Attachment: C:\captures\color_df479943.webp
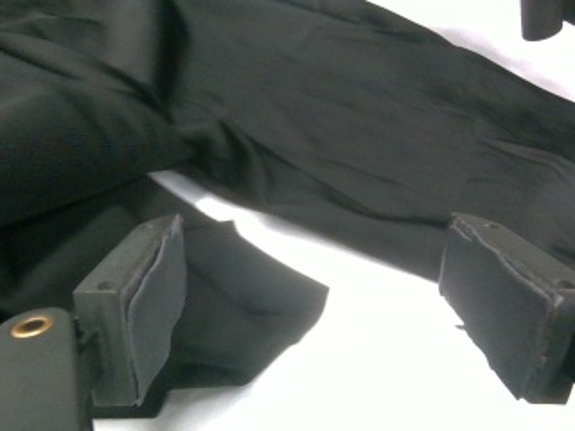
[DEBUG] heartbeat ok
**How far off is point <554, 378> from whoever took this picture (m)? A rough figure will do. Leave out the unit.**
0.07

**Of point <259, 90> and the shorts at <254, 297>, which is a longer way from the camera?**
point <259, 90>

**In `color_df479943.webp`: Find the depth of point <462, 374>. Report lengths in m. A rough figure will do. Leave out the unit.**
0.15

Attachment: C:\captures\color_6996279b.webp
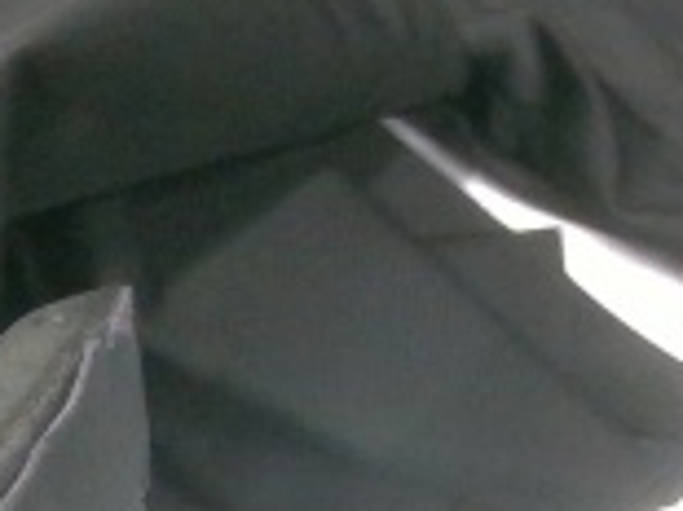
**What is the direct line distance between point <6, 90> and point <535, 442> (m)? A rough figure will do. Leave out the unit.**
0.10

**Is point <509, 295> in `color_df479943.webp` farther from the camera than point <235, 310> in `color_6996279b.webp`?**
no

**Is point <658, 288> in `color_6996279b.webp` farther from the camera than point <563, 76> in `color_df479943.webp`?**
no

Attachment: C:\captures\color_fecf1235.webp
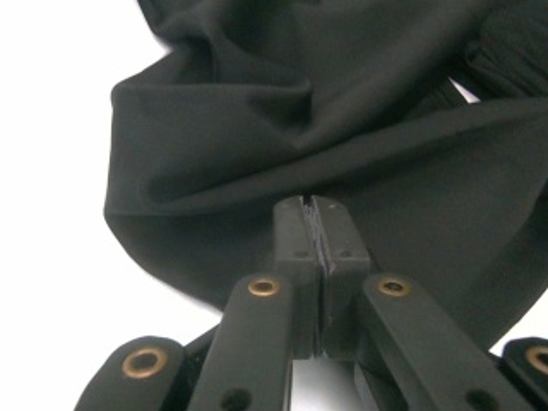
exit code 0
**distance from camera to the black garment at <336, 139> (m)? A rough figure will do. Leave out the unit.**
0.14

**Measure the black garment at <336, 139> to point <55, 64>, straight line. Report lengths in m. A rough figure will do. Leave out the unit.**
0.12

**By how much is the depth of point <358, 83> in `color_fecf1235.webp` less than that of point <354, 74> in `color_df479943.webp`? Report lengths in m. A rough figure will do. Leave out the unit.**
0.08

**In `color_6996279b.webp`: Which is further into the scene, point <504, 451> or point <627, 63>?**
point <627, 63>

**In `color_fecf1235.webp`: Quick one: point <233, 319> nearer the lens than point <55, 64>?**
yes

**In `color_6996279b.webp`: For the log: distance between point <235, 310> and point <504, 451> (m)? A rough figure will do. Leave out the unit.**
0.05

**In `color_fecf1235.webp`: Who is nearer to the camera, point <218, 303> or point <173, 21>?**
point <218, 303>

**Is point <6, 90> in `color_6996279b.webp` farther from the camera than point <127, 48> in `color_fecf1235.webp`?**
no

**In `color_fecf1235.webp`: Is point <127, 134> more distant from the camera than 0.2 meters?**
no

